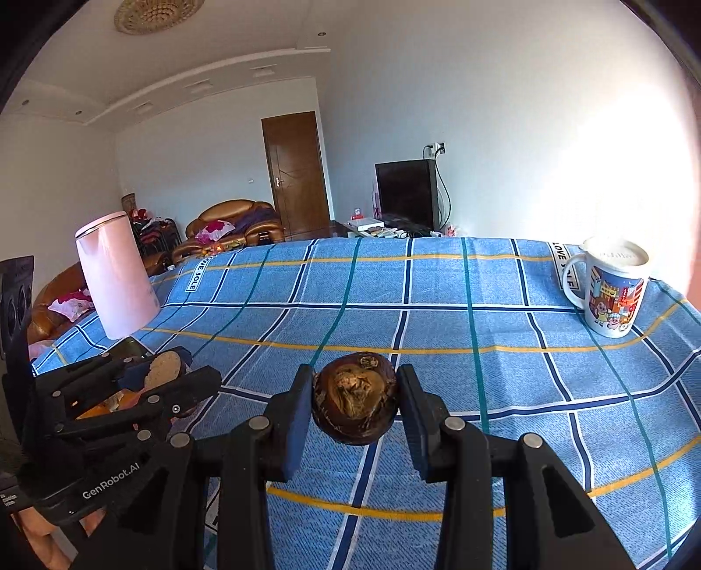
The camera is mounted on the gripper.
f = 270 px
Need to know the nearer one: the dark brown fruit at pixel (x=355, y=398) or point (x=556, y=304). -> the dark brown fruit at pixel (x=355, y=398)
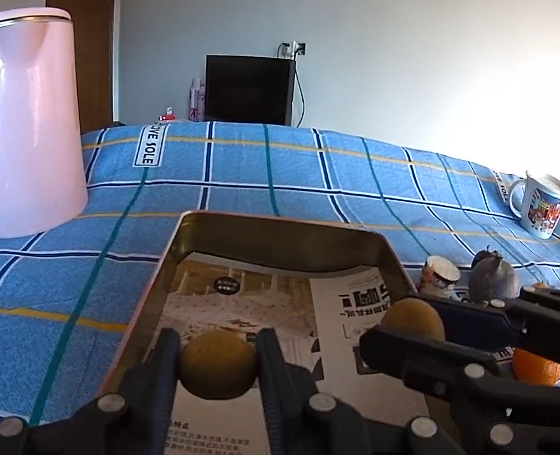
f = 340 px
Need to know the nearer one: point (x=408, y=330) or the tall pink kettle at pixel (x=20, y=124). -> point (x=408, y=330)
